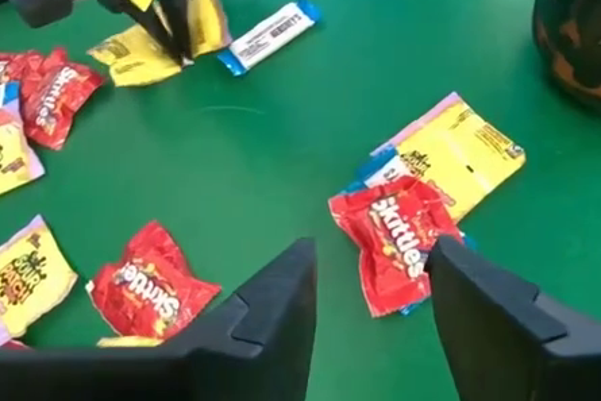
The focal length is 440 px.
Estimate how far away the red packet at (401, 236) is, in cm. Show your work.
Physical size: about 7.7 cm
Edge pixels: (381, 185), (425, 297)
Size in pixels = sqrt((425 - 381)^2 + (297 - 185)^2) = 120 px
Depth = focal length * physical size / size in pixels = 440 * 7.7 / 120 = 28.2 cm
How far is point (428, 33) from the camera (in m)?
0.37
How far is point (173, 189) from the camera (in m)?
0.34
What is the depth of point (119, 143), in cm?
37.1
